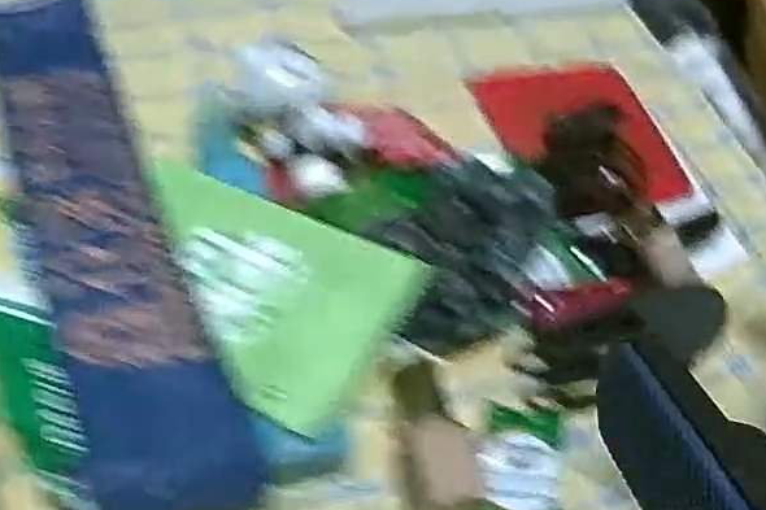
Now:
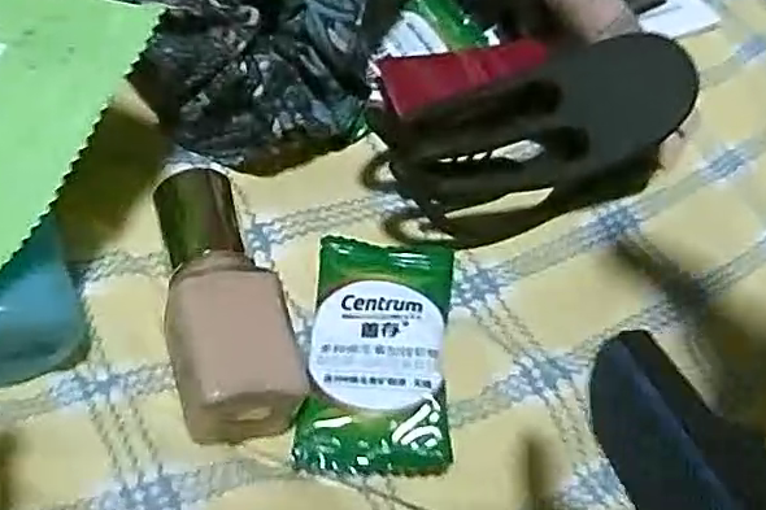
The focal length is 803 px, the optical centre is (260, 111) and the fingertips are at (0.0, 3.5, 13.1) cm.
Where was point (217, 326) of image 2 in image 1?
[441, 462]
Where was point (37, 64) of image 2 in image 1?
[333, 286]
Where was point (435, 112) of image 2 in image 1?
[564, 328]
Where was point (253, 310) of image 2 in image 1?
[458, 450]
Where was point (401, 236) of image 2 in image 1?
[532, 404]
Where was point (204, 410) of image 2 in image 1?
[430, 509]
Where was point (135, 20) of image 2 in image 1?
[404, 267]
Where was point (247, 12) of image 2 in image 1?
[453, 251]
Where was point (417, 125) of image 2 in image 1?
[549, 335]
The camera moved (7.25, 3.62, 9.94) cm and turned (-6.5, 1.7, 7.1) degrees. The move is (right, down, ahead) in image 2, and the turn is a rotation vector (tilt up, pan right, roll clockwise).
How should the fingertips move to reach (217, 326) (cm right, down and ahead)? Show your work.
In image 1: (441, 462)
Lens distortion: too large to triangulate
Estimated depth ≈ 15.8 cm
Right of the camera = (x - centre x) * depth / focal length = (217 - 260) * 15.8 / 803 = -0.8 cm
Down from the camera = (y - centre y) * depth / focal length = (326 - 111) * 15.8 / 803 = 4.2 cm
From the fingertips = (right, down, depth) - fingertips = (-0.8, 4.2, 15.8) - (0.0, 3.5, 13.1) = (-0.8, 0.7, 2.7) cm
Is that point where the fingertips would close? no
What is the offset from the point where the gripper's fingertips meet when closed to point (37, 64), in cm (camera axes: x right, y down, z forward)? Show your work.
In image 1: (333, 286)
Lens distortion: small
Without the rotation = (333, 286) rotated by (6.5, -1.7, -7.1) degrees = (323, 184)
Disparity in x = 323 - 37 = 286 px
Pixels from centre = 323 - 260 = 63 px
Depth = (focal length * move right - pixels from centre * move ahead) / disparity = (803 * 7.25 - 63 * 9.94) / 286 = (5821.75 - 626.22) / 286 = 5195.53 / 286 = 18.2 cm
Right of the camera ≈ -5.2 cm
Down from the camera ≈ -1.1 cm
From the fingertips = (right, down, depth) - fingertips = (-5.2, -1.1, 18.2) - (0.0, 3.5, 13.1) = (-5.2, -4.6, 5.1) cm
Is that point where the fingertips would close? no
